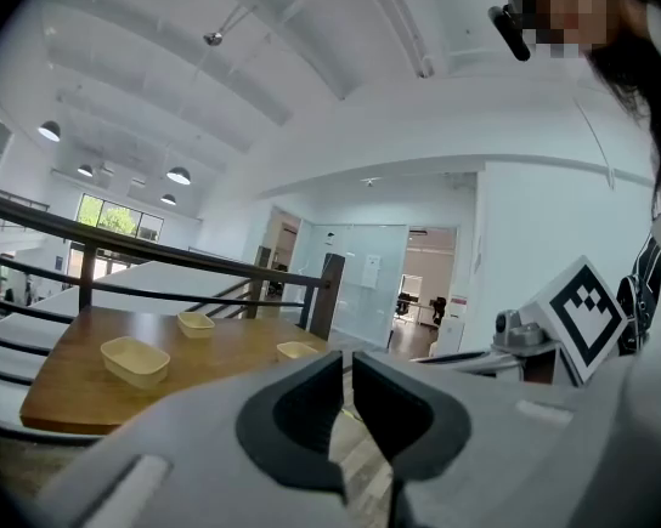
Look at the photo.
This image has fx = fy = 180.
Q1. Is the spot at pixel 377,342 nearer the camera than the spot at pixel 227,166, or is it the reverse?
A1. The spot at pixel 377,342.

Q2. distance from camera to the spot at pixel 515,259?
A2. 0.80 m.

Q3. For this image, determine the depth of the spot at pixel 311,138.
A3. 2.30 m.

